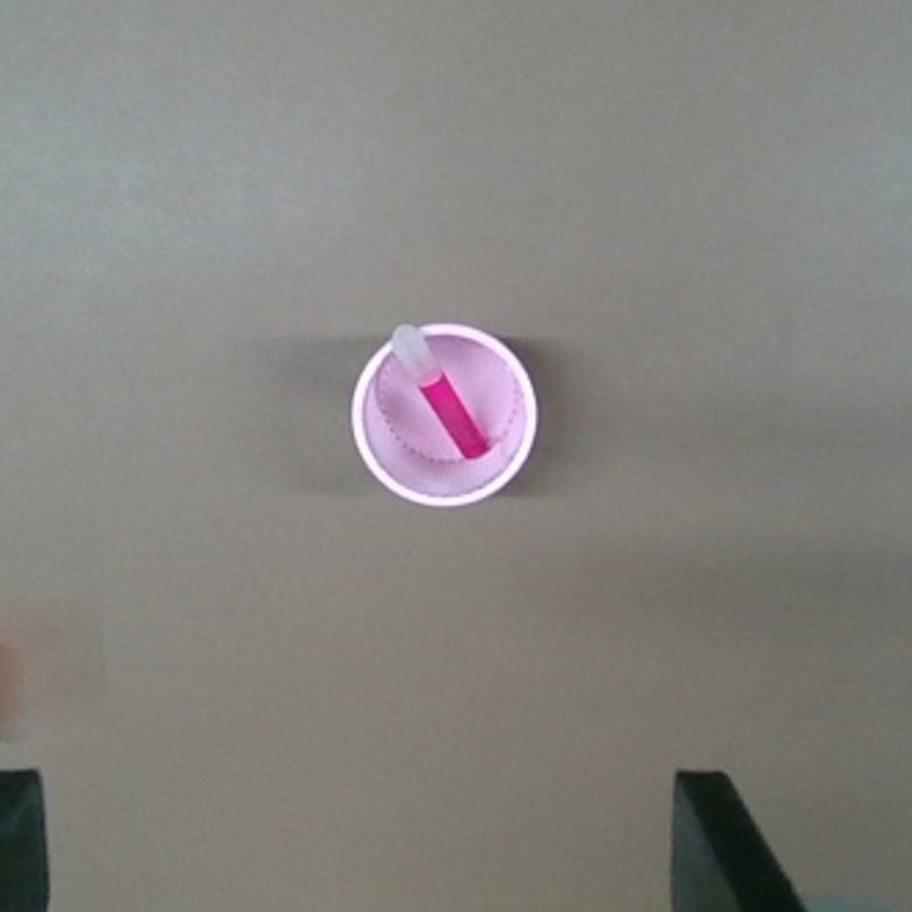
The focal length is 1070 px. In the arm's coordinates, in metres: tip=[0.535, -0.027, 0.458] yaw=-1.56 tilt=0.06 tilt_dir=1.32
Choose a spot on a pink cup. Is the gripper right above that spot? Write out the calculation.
Pink cup: pixel (435, 465)
Where the gripper would land: (453, 510)
Error right in the image: about -0.014 m
Error up in the image: about 0.014 m
Image right, in the arm's axes = (cos(yaw), sin(yaw)) = (cos(-1.56), sin(-1.56)) = (0.011, -1.000)
Image up, in the arm's axes = (-sin(yaw), cos(yaw)) = (1.000, 0.011)
Move = error right * image right + error up * image up = -0.014 * (0.011, -1.000) + 0.014 * (1.000, 0.011) = (0.014, 0.014) m
Goal = tip + move = (0.535, -0.027) + (0.014, 0.014) = (0.549, -0.013) m
Distance to move = sqrt(0.014^2 + 0.014^2) = 0.01980 m
Lined up (within 0.02 m)? 0.01980 < 0.02, so yes
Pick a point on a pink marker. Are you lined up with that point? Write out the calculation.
Pink marker: pixel (410, 350)
Where the gripper would land: (453, 510)
Error right in the image: about -0.019 m
Error up in the image: about 0.078 m
Image right, in the arm's axes = (cos(yaw), sin(yaw)) = (cos(-1.56), sin(-1.56)) = (0.011, -1.000)
Image up, in the arm's axes = (-sin(yaw), cos(yaw)) = (1.000, 0.011)
Move = error right * image right + error up * image up = -0.019 * (0.011, -1.000) + 0.078 * (1.000, 0.011) = (0.078, 0.020) m
Goal = tip + move = (0.535, -0.027) + (0.078, 0.020) = (0.613, -0.007) m
Distance to move = sqrt(0.078^2 + 0.020^2) = 0.081 m
Lined up (within 0.02 m)? 0.081 >= 0.02, so no
